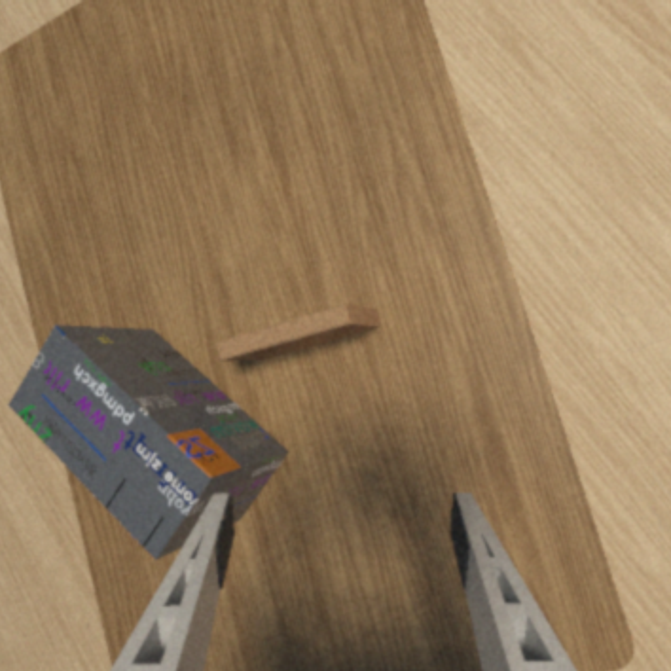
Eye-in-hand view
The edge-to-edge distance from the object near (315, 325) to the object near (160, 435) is 3cm.
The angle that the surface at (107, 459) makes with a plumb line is 90°.
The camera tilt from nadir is 22°.
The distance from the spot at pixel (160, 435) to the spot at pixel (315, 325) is 8cm.
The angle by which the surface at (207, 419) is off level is 90°.
